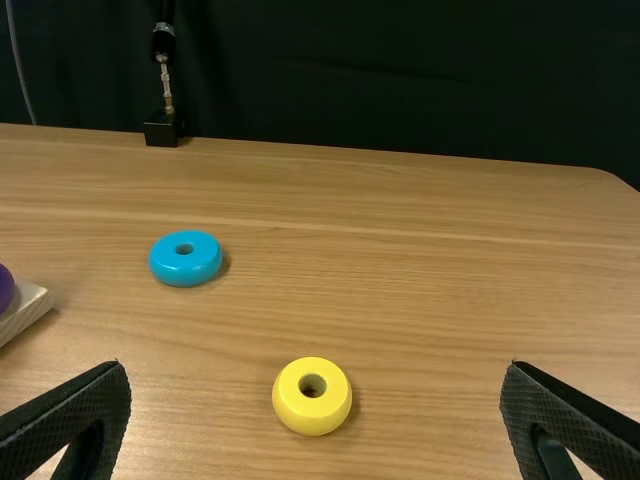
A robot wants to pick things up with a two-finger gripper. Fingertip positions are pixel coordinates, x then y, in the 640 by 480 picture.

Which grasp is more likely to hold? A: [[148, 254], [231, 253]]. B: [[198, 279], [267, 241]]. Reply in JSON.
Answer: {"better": "A", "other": "finger_hits_object"}

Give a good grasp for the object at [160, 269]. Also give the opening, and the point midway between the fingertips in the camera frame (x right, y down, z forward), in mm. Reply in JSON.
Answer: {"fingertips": [[137, 271], [233, 256]], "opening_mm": 83, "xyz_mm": [-113, 20, 347]}

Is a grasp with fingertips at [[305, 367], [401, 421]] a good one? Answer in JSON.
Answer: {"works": false, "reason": "slips"}

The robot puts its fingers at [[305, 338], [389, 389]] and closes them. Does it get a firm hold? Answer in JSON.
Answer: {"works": false, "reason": "misses"}

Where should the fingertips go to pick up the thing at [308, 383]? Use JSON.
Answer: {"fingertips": [[256, 396], [366, 410]]}

